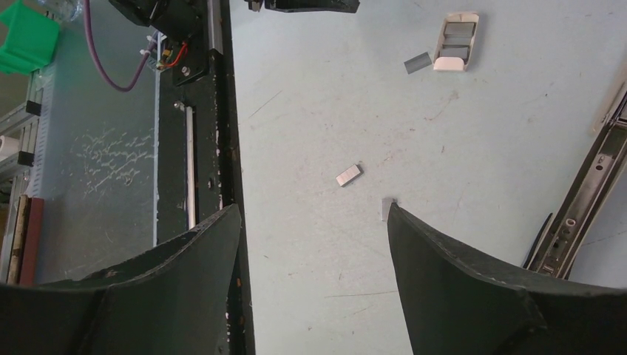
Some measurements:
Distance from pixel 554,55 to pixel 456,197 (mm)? I get 155 mm.
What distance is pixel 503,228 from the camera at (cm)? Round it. 28 cm from the camera.
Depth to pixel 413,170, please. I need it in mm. Roughly 320 mm from the viewpoint.
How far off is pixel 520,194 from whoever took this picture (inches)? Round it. I'd say 11 in.
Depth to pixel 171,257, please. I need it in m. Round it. 0.09 m.
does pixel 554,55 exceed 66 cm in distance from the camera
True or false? false
